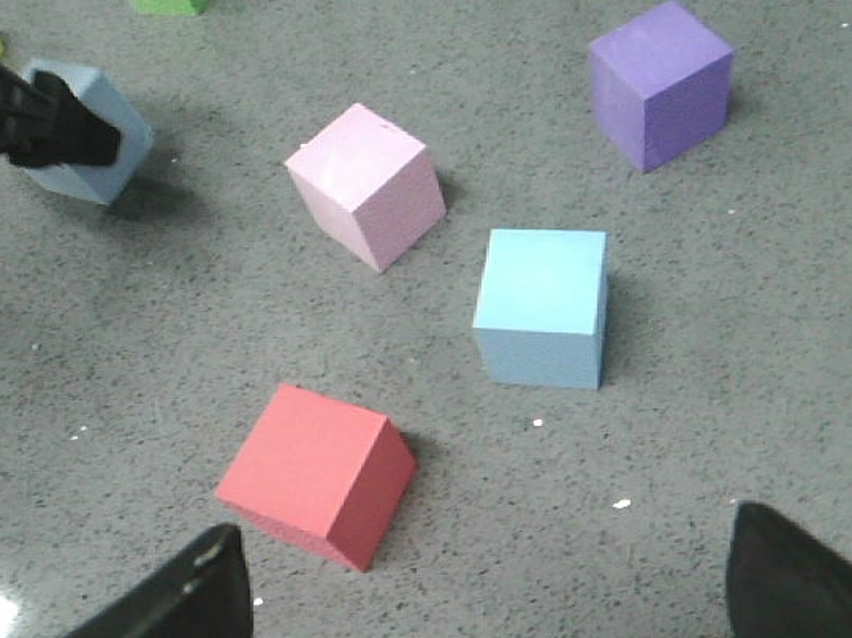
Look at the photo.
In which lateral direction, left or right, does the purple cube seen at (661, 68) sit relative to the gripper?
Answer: Easy: right.
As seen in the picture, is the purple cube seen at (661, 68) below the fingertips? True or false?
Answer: False.
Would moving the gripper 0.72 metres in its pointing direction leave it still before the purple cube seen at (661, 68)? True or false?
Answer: False.
